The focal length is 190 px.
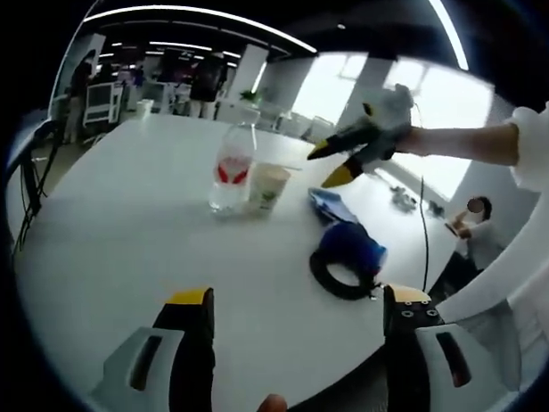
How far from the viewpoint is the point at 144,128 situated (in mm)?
568

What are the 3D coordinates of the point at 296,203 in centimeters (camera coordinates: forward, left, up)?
(44.2, -5.1, 0.5)

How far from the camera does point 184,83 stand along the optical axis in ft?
8.417

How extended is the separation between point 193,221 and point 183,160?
0.249 metres

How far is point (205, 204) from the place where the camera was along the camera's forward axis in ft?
1.065

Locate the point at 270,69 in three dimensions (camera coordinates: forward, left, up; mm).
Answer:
(5016, 248, 4470)

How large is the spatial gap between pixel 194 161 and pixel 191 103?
8.135 feet

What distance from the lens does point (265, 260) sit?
0.859ft

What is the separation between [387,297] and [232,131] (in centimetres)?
26.7

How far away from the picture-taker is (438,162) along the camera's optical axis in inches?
64.36

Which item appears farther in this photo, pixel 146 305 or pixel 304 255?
pixel 304 255

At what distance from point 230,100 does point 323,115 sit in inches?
73.38

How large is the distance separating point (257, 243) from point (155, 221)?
164 mm

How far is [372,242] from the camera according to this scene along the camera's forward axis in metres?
0.327

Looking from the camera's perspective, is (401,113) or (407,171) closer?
(401,113)

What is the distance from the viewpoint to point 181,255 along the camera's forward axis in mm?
218

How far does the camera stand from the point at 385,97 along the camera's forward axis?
0.657ft

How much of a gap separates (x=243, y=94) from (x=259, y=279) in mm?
3844

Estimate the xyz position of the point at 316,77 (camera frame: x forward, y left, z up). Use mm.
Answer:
(3528, -893, 2965)

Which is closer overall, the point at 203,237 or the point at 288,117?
the point at 203,237

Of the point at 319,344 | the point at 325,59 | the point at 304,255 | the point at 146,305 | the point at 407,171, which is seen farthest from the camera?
the point at 325,59

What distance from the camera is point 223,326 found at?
161mm

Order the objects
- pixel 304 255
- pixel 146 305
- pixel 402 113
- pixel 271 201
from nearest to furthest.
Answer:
1. pixel 146 305
2. pixel 402 113
3. pixel 304 255
4. pixel 271 201
